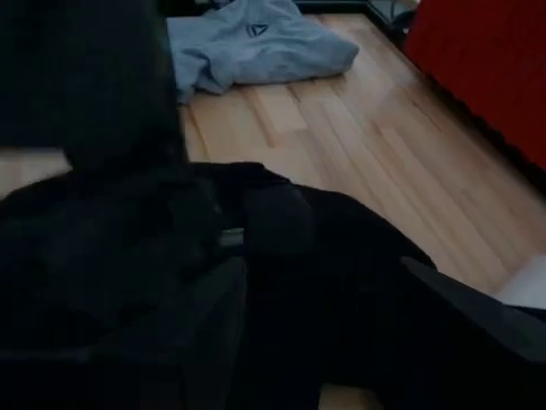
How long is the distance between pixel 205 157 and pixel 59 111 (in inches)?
11.82

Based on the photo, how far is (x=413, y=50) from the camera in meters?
0.533

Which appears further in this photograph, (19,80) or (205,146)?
(205,146)

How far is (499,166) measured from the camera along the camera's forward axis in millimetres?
468

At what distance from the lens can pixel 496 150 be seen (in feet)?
1.603

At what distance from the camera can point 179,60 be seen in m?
0.446

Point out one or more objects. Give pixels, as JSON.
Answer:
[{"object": "cloth", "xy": [93, 251]}]

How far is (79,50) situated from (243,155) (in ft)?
1.049

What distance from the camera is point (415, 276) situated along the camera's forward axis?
90mm

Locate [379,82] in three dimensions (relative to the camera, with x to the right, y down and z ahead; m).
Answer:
(0.163, -0.188, 0.561)

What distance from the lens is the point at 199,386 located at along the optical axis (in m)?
0.066

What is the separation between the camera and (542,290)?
308 mm

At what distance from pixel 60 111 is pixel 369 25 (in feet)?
2.275

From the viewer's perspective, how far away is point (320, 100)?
50.9 centimetres

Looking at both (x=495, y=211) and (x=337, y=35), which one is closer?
(x=495, y=211)

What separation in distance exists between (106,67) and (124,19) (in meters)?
0.015

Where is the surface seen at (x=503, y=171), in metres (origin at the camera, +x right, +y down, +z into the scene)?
(0.298, -0.044, 0.464)

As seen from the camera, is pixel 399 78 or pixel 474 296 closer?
pixel 474 296
